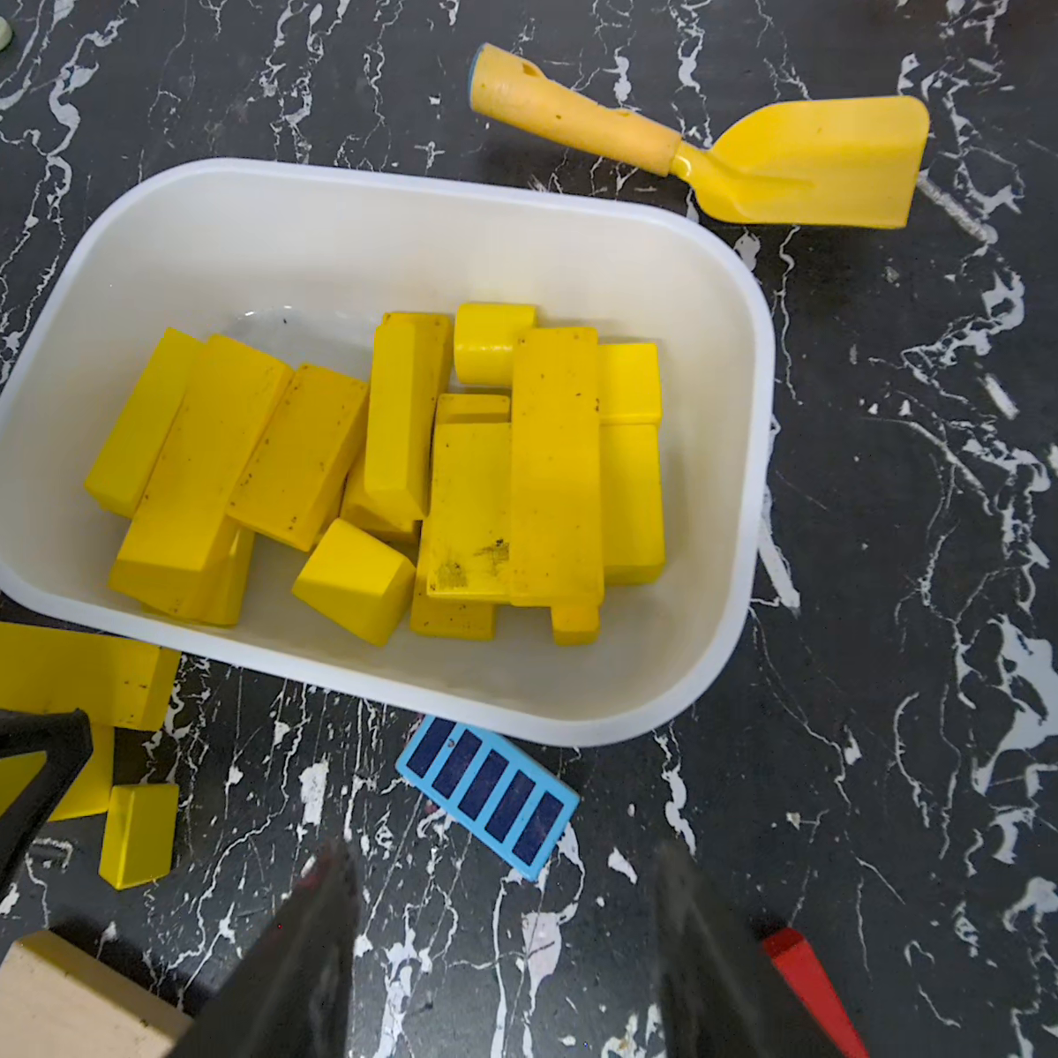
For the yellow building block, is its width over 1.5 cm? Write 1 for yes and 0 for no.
1

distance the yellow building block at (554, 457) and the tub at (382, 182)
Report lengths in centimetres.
11.2

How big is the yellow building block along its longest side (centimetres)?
9.1

